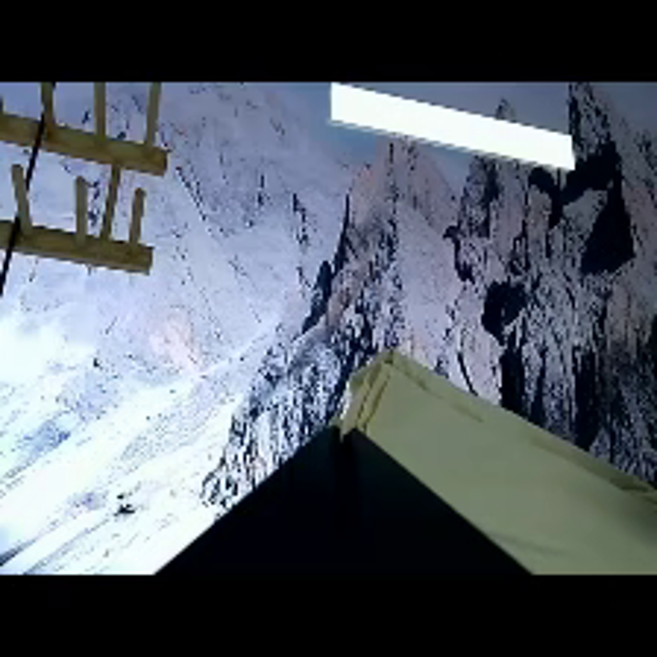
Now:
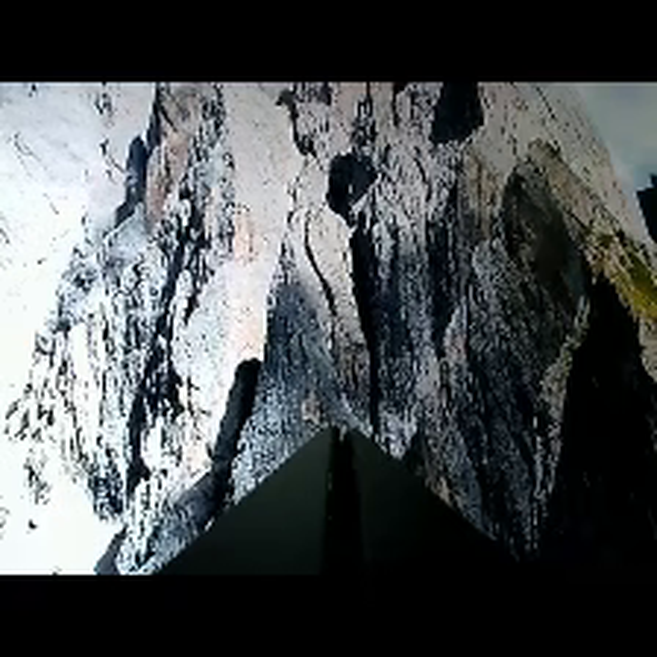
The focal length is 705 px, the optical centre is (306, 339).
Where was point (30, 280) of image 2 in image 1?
[233, 372]
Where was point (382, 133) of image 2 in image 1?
[535, 263]
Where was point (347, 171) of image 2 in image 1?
[501, 297]
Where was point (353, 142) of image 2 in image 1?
[508, 271]
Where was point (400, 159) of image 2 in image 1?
[550, 286]
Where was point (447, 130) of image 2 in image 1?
[597, 261]
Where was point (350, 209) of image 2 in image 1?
[502, 330]
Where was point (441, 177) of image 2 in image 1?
[590, 304]
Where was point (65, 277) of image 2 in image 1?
[260, 372]
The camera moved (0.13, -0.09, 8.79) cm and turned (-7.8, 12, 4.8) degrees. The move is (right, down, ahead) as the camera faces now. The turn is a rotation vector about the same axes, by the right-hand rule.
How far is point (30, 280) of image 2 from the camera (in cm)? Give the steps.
Same point in image 1: (233, 372)
Lens distortion: small
Without the rotation = (233, 372) rotated by (7.8, -12, -4.8) degrees = (77, 288)
Shift in x = 77 − 30 = 47 px
Pixels from centre = 77 − 306 = -229 px
Depth = (focal length × move right − pixels from centre × move ahead) / shift = (705 × 0.13 − (-229) × 8.79) / 47 = (91.65 − (-2012.91)) / 47 = 2104.56 / 47 = 44.8 cm
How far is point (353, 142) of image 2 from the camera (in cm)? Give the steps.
Same point in image 1: (508, 271)
Lens distortion: small
Without the rotation = (508, 271) rotated by (7.8, -12, -4.8) degrees = (348, 166)
Shift in y = 166 − 142 = 24 px
Pixels from centre = 166 − 339 = -173 px
Depth = (focal length × move down − pixels from centre × move ahead) / shift = (705 × (-0.09) − (-173) × 8.79) / 24 = (-63.45 − (-1520.67)) / 24 = 1457.22 / 24 = 60.7 cm
